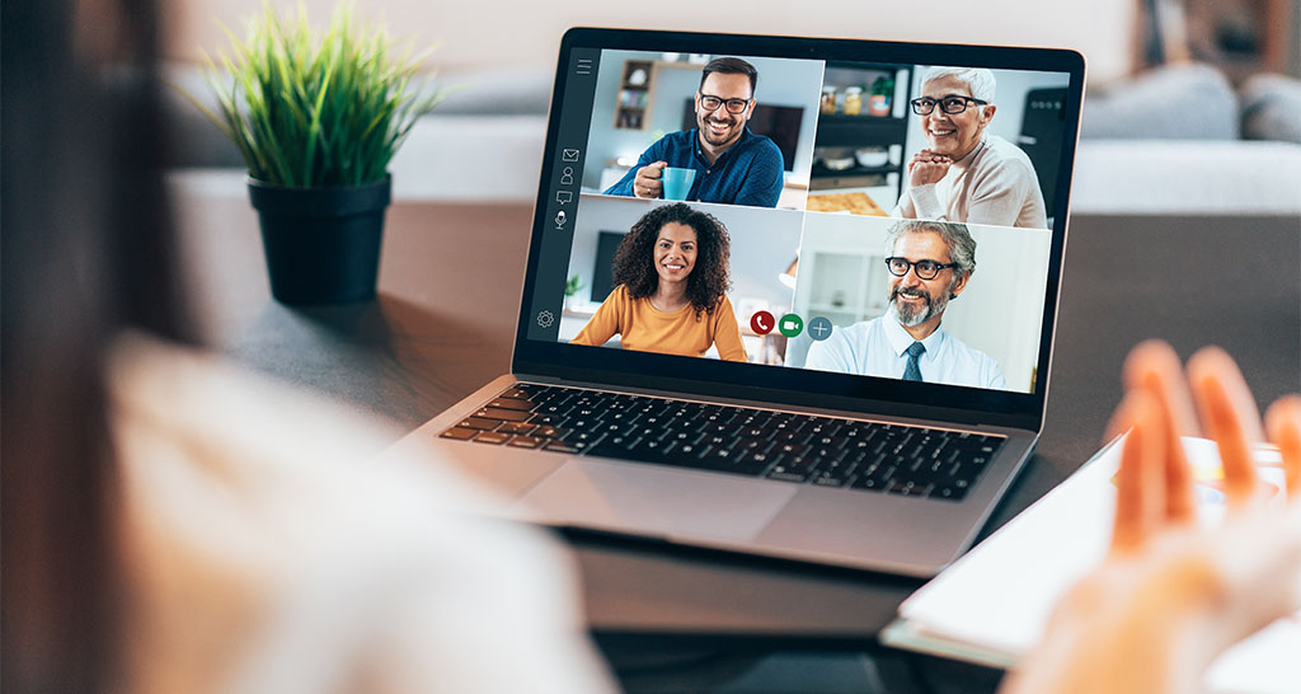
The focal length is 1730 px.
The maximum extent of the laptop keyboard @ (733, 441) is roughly 26.9 cm.
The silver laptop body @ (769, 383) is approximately 31.4 cm in width.
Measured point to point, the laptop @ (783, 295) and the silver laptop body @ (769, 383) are 4.8 cm apart.
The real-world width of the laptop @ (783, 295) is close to 32.7 cm.
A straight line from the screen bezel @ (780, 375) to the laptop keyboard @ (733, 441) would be 7.9 cm long.
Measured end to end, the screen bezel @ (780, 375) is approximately 29.2 cm.
